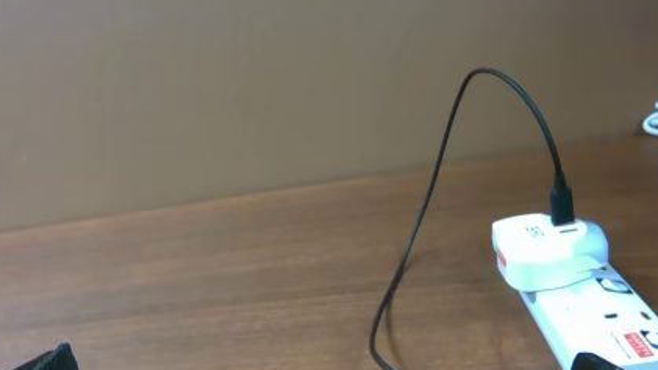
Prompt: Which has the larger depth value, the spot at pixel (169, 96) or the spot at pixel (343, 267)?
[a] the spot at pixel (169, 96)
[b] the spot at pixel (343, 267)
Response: a

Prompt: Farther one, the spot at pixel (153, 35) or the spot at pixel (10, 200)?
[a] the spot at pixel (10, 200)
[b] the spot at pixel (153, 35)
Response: a

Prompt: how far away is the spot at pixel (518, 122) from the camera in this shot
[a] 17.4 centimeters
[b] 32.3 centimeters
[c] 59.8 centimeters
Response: c

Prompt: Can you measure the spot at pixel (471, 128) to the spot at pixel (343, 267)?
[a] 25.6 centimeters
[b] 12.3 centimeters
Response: a

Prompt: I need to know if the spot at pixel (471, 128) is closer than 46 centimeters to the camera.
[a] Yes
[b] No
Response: b

